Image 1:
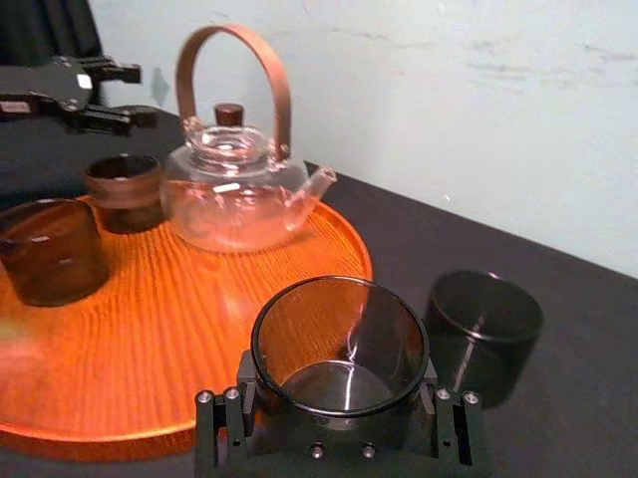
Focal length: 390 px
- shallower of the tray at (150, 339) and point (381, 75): The tray at (150, 339)
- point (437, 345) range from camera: 23.6 centimeters
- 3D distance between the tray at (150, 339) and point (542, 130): 39.5 centimeters
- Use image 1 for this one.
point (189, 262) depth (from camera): 35.0 centimeters
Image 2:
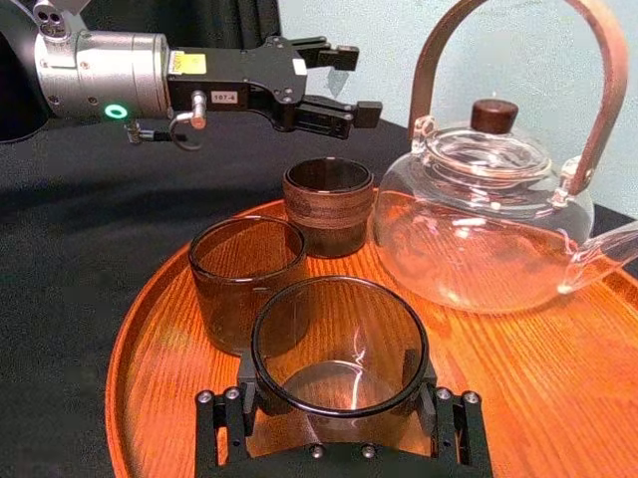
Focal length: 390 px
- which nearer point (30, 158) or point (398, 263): Point (398, 263)
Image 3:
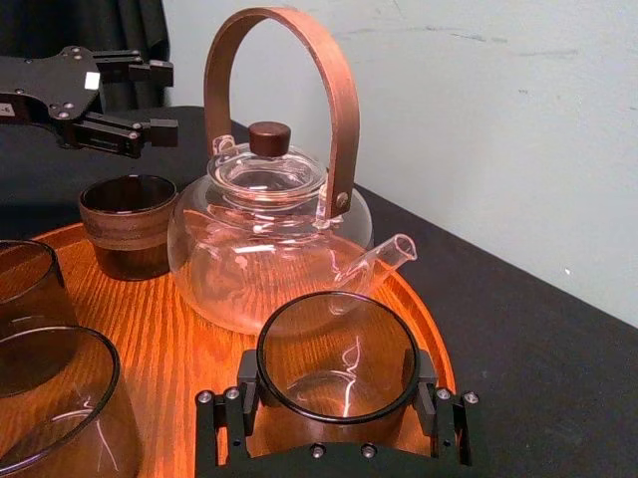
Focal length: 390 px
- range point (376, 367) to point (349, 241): 8.0 centimeters
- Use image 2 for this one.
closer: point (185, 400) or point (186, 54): Point (185, 400)
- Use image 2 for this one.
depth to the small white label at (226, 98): 28.0 centimeters
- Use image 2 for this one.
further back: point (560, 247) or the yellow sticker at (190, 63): The yellow sticker at (190, 63)
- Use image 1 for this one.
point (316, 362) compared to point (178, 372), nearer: Point (316, 362)
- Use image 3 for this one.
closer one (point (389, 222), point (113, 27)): Point (389, 222)
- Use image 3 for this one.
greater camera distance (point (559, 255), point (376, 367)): Point (559, 255)
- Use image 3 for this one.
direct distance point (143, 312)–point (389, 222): 25.4 centimeters
